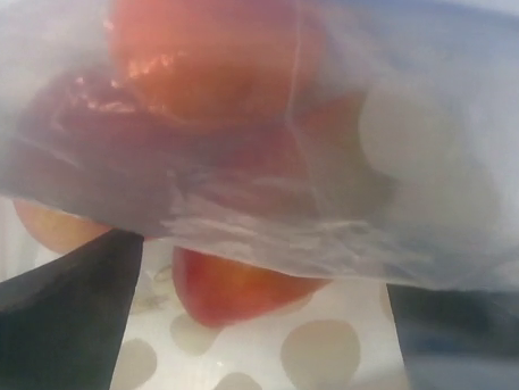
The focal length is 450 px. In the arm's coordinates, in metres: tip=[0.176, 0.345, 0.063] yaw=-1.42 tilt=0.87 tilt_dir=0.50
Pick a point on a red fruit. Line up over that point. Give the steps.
Red fruit: at (222, 292)
Spot straight below the gripper: (304, 211)
Gap right in the picture ≈ -0.012 m
Gap up in the picture ≈ -0.021 m
Picture right, in the arm's axes = (cos(yaw), sin(yaw)) = (cos(-1.42), sin(-1.42)) = (0.150, -0.989)
Picture up, in the arm's axes = (-sin(yaw), cos(yaw)) = (0.989, 0.150)
Move = gap right × picture right + gap up × picture up = -0.012 × (0.150, -0.989) + (-0.021) × (0.989, 0.150) = (-0.023, 0.009) m
Goal = tip + move = (0.176, 0.345) + (-0.023, 0.009) = (0.153, 0.354) m
Distance to move = √((-0.023)² + 0.009²) = 0.025 m
Lined up before moving (within 0.02 m)? 0.025 ≥ 0.02, so no
